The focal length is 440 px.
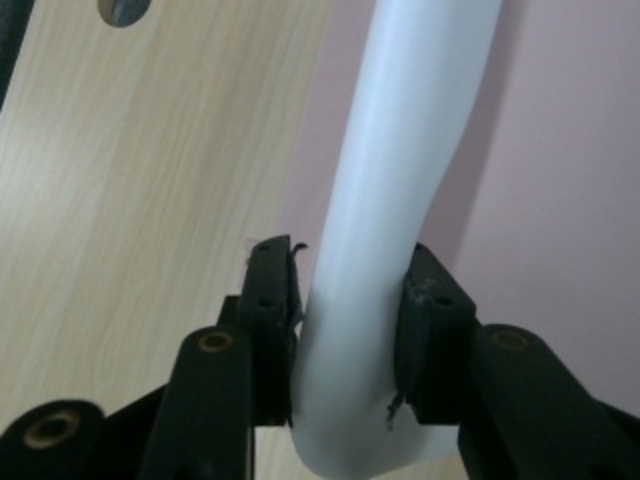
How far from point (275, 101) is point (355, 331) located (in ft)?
0.82

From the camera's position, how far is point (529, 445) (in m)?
0.05

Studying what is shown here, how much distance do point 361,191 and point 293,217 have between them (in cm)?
21.0

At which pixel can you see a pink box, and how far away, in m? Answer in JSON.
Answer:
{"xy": [609, 181], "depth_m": 0.260}

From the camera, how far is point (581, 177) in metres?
0.26

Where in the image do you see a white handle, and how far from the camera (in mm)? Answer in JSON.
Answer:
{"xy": [393, 191], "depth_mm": 87}

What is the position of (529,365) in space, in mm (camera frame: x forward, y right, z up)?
(69, 33, -20)

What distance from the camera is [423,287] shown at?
87 mm

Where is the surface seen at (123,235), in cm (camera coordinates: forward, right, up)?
(32.2, -14.9, 0.4)

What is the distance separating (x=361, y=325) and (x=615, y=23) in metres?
0.28

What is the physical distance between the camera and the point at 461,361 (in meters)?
0.08

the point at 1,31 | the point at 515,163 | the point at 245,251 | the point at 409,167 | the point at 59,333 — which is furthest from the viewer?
the point at 1,31

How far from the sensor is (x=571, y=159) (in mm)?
264

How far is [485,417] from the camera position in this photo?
0.211ft

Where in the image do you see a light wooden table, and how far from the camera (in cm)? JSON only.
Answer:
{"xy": [119, 201], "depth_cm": 32.4}

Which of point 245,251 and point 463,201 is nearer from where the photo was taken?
point 463,201

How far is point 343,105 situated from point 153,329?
0.21m

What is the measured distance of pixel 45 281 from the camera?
0.33 metres

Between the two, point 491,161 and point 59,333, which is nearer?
point 491,161

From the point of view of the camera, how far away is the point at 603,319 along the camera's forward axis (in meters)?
0.26
